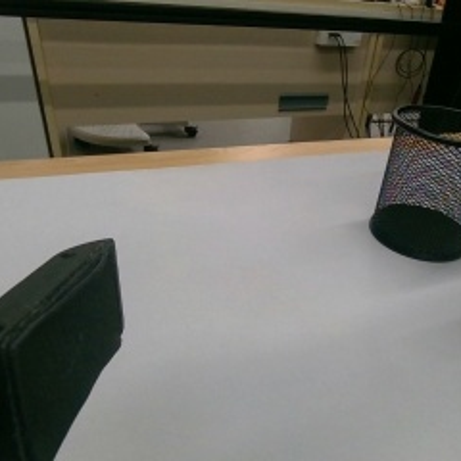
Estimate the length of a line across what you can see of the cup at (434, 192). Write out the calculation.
Real size ~ 12.4 cm
Opposite edges: (421, 257), (453, 109)
Size in the image = sqrt((453 - 421)**2 + (257 - 109)**2) = 151 px
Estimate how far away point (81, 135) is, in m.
1.861
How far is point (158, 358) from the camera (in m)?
0.222
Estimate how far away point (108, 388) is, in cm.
20.3
